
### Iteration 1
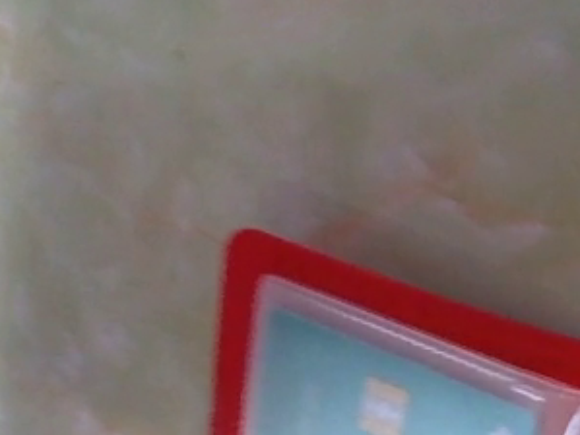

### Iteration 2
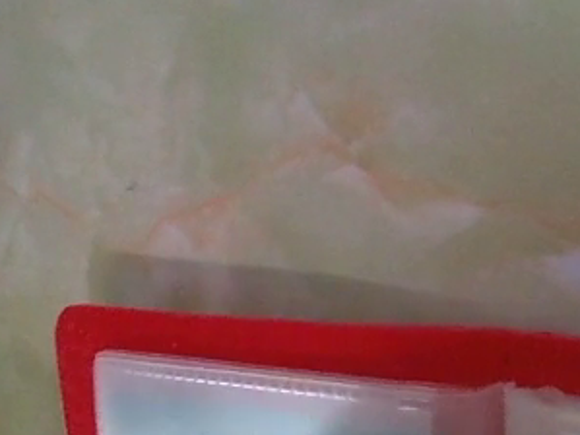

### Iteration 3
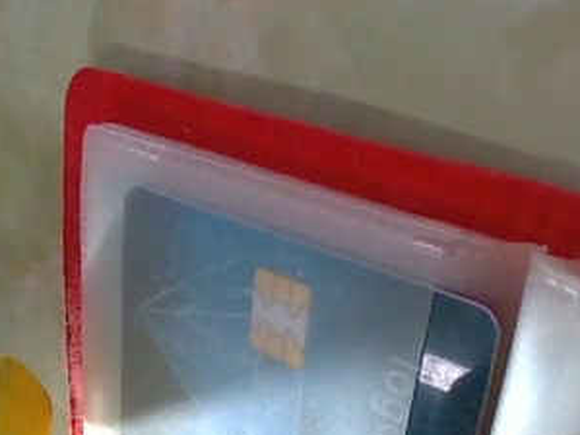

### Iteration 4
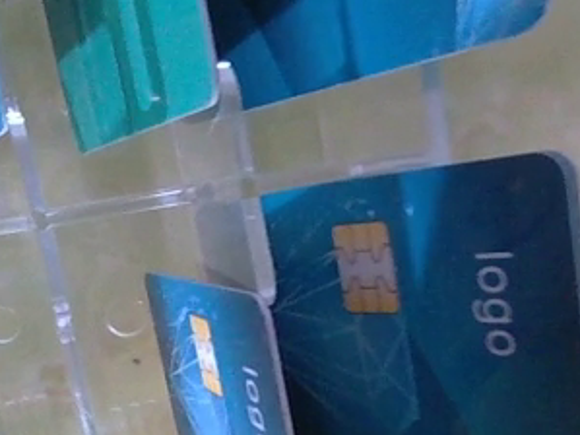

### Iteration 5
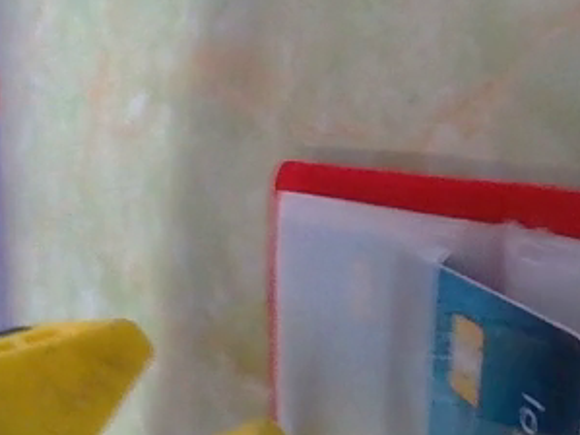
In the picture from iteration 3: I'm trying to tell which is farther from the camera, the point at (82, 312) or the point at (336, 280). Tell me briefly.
the point at (82, 312)
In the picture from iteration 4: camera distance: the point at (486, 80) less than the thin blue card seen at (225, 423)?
no
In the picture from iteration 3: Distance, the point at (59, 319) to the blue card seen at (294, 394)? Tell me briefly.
approx 0.060 m
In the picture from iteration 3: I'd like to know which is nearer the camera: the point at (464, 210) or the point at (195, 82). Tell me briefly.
The point at (464, 210) sits closer.
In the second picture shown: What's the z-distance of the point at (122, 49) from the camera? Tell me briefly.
I'd say 0.123 m.
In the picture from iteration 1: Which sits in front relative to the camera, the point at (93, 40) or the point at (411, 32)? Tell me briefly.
The point at (411, 32) is the nearer one.
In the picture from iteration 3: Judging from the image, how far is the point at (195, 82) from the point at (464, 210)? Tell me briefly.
0.045 m
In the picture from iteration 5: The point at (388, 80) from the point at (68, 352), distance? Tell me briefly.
About 0.137 m, straight-line.
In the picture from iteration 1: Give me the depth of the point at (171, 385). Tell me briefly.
I'd say 0.192 m.
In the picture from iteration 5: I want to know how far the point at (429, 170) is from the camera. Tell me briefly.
Maybe 0.132 m.
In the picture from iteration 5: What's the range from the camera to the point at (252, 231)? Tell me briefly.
Approximately 0.194 m.
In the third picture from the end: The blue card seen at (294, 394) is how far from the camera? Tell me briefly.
Roughly 0.097 m.
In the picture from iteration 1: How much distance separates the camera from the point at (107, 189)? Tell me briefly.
Roughly 0.201 m.
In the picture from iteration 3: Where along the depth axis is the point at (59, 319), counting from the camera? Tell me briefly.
Roughly 0.139 m from the viewpoint.
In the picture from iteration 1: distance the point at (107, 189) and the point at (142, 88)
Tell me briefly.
Around 0.031 m, point to point.
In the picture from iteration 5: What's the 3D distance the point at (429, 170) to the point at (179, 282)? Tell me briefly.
Around 0.128 m.
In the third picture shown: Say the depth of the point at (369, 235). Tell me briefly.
Roughly 0.085 m from the viewpoint.
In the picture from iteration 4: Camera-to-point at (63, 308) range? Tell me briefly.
The camera is 0.173 m from the point at (63, 308).
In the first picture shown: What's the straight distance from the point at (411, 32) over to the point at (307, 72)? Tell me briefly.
Close to 0.025 m.
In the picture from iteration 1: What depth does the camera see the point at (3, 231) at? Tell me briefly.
The depth is 0.246 m.
